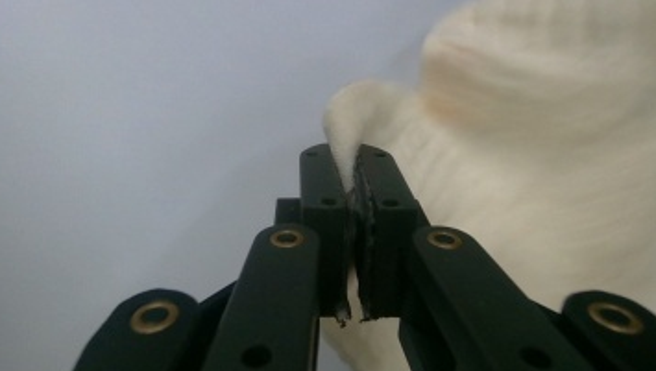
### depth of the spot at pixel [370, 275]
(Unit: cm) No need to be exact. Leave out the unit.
8

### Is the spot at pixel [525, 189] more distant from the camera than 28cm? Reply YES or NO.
NO

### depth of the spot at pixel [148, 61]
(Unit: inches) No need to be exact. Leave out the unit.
7

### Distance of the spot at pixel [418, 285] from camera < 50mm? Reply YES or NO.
NO

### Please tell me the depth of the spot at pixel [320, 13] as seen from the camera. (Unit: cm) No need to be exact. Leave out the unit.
19

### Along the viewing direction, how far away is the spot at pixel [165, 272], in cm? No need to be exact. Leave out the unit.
14

